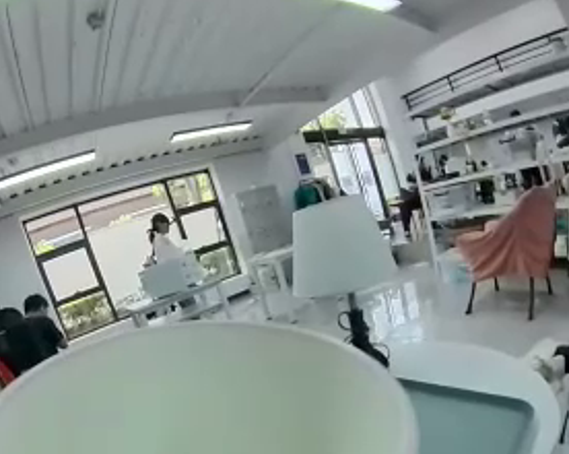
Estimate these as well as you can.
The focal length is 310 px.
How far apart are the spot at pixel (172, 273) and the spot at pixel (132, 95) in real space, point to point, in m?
2.17
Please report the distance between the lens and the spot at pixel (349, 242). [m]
0.59
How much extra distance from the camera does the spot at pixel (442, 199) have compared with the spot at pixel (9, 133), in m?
0.93
